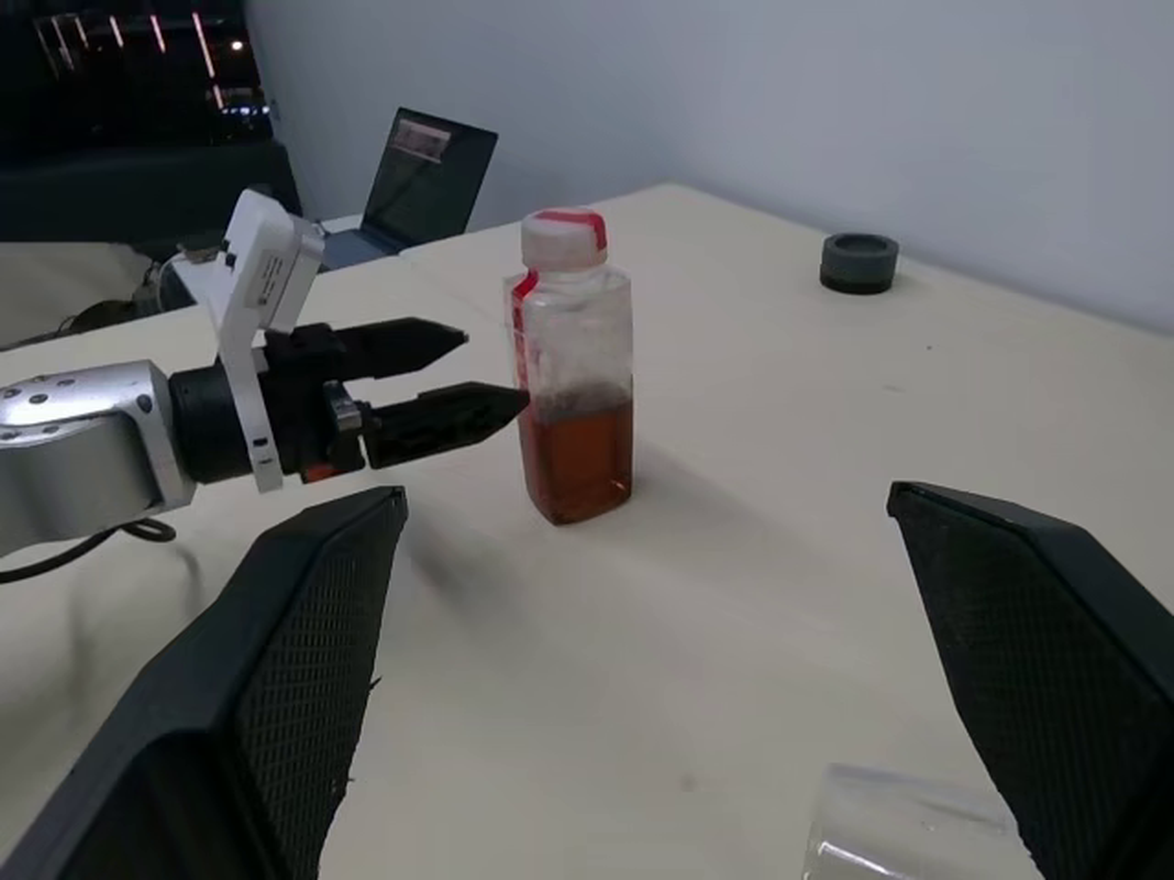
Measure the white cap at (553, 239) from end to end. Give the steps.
Physical size: about 3.6 cm
Endpoints: (523, 239), (606, 239)
Size in pixels = 606 - 523 = 83 px
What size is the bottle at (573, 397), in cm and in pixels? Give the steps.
Physical size: about 15.9 cm
Endpoints: (564, 209), (580, 520)
Size in pixels = sqrt((580 - 564)^2 + (520 - 209)^2) = 311 px
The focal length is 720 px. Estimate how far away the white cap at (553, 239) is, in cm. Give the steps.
Distance from the camera = focal length * physical size / size in pixels = 720 * 3.6 / 83 = 31.2 cm
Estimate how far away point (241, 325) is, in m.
0.260
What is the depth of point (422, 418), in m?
0.307
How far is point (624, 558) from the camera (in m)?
0.362
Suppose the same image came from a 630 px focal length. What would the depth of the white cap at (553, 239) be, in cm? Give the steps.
Distance from the camera = focal length * physical size / size in pixels = 630 * 3.6 / 83 = 27.3 cm
